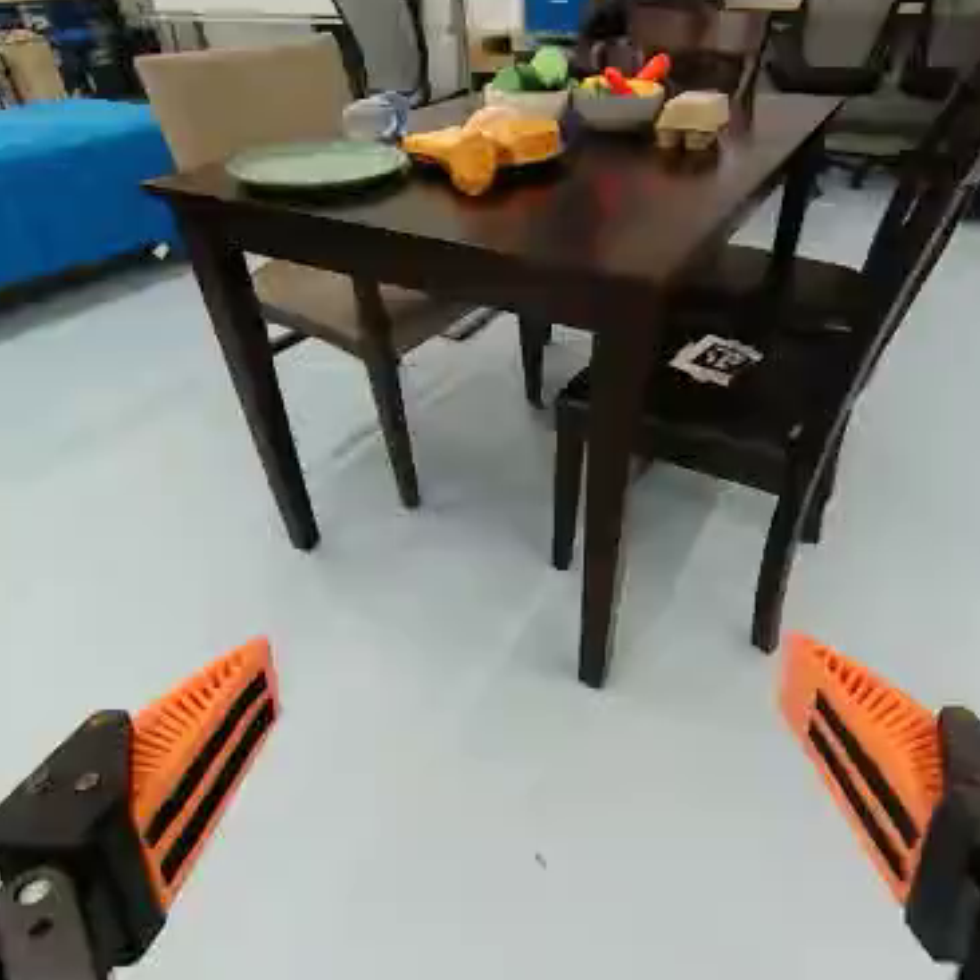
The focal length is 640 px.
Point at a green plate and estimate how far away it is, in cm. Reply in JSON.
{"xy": [274, 172], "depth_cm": 91.1}
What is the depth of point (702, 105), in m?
0.980
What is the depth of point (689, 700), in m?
1.085
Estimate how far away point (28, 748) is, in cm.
102.0
